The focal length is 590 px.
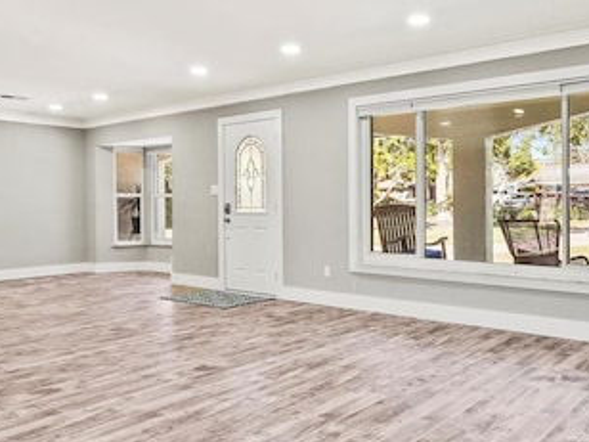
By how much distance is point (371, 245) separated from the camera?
234 inches

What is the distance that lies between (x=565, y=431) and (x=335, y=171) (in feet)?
12.5

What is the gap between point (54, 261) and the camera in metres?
9.44

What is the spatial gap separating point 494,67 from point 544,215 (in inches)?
52.9

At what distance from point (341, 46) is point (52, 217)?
6.13 metres

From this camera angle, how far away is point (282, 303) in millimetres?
6474

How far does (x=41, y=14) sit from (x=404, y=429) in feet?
12.1

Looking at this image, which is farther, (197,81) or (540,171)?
(197,81)

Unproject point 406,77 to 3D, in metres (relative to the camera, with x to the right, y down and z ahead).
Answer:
(1.10, -1.40, 5.55)

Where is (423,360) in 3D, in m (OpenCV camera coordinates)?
(0.90, 0.96, 4.03)

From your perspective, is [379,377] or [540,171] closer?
[379,377]

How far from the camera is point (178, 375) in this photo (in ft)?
12.6

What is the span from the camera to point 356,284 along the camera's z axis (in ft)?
19.7

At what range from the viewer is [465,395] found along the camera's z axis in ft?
10.8

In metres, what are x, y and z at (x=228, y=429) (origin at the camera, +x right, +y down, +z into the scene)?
(-0.30, 1.00, 2.94)

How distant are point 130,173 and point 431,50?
20.5 ft

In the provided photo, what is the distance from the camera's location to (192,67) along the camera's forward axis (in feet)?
19.4

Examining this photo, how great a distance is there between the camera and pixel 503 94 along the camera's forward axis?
4864 mm

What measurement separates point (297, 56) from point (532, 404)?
3.60 meters

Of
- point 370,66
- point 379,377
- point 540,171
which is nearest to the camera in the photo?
point 379,377

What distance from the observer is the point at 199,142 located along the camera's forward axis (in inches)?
309

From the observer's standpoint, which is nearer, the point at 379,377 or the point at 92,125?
the point at 379,377

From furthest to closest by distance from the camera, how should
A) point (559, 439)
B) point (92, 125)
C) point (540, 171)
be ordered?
1. point (92, 125)
2. point (540, 171)
3. point (559, 439)
